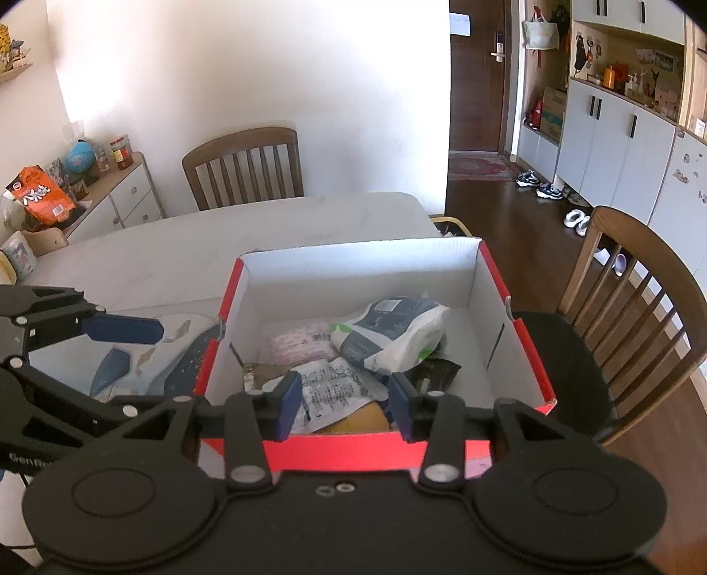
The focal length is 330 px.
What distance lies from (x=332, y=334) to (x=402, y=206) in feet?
1.18

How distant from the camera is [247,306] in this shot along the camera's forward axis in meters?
0.36

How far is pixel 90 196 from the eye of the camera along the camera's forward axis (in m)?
0.91

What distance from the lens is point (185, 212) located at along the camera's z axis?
4.378 feet

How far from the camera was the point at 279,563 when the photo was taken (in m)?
0.04

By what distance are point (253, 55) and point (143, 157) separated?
635 mm

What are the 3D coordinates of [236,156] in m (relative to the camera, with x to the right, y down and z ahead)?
(-0.423, -0.566, 1.132)

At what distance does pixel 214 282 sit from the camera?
499 mm

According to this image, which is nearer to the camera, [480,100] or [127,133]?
[127,133]

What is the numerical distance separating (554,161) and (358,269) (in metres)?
2.46

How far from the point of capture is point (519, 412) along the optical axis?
8.0 centimetres

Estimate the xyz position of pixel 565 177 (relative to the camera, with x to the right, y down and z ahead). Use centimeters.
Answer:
(159.2, -91.6, 187.8)

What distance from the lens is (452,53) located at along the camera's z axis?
6.638 feet

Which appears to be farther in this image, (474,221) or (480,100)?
(480,100)

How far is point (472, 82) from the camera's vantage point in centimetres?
220.8

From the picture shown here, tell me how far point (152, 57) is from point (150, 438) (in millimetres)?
1397

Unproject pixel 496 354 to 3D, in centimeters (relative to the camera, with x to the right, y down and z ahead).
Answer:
(15.3, 5.1, 30.9)

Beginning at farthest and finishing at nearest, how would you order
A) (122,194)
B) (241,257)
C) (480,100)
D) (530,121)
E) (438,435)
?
(480,100)
(530,121)
(122,194)
(241,257)
(438,435)

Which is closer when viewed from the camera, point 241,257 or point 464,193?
point 241,257

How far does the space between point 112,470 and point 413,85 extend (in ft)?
4.31

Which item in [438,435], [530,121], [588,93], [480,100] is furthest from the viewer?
[480,100]

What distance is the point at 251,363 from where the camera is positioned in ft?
1.08

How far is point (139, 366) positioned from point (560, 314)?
95.9 centimetres
